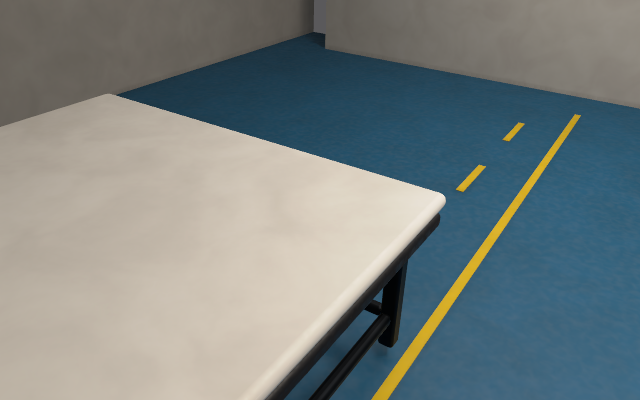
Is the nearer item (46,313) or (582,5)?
(46,313)

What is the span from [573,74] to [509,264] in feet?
10.276

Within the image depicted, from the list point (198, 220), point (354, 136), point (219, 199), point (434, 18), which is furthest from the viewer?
point (434, 18)

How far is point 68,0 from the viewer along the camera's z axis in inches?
170.86

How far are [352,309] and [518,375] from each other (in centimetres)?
106.7

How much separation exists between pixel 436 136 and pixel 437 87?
126.0 centimetres

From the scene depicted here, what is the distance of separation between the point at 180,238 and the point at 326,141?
8.585 ft

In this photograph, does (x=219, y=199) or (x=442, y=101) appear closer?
(x=219, y=199)

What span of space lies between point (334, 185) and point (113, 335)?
951mm

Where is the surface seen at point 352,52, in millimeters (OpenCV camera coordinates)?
(379, -1719, 6406)

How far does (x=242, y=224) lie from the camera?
174.5 cm

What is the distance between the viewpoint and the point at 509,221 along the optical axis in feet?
10.589

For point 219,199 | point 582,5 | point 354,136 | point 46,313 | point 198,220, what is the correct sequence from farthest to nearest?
point 582,5 → point 354,136 → point 219,199 → point 198,220 → point 46,313

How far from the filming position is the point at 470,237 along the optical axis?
10.064 feet

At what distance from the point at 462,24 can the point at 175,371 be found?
17.001 feet

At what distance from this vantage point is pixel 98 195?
1883 millimetres

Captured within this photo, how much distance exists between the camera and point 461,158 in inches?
156.44

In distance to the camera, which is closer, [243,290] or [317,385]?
[243,290]

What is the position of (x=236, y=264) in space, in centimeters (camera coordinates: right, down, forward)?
(-23.7, 18.3, 156.0)

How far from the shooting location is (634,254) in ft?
9.719

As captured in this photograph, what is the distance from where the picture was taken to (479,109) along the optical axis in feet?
16.011

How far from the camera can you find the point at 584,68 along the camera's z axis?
512.6cm

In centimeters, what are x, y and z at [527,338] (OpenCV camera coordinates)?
(89.9, 60.0, 238.2)
